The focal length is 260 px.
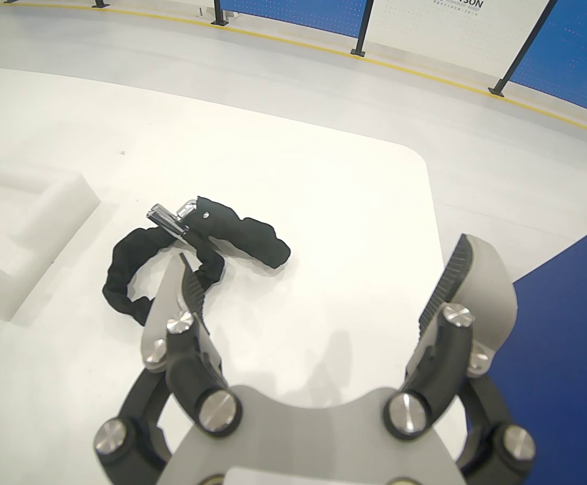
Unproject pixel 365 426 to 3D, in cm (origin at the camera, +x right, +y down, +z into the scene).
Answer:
(1.6, 4.1, 5.5)

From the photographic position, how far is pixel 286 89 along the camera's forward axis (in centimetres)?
200.0

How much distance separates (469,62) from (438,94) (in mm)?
668

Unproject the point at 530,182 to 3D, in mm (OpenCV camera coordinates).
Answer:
(1569, -395, 1569)

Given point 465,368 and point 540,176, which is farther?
point 540,176

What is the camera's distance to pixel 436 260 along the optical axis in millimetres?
324

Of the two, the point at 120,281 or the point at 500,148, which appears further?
the point at 500,148

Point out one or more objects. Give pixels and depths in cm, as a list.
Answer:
- lock (209, 262): 26.5 cm

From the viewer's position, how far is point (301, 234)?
32.7 cm

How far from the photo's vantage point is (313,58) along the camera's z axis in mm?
2428

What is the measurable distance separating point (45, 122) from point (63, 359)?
40.7 centimetres

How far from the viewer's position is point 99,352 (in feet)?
0.747

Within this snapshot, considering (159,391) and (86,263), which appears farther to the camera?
(86,263)

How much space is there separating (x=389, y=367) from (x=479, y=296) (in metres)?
0.195

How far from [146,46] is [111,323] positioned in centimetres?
296.9

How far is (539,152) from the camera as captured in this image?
6.014 ft

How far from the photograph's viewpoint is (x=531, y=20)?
1.968 m

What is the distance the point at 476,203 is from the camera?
4.560 feet
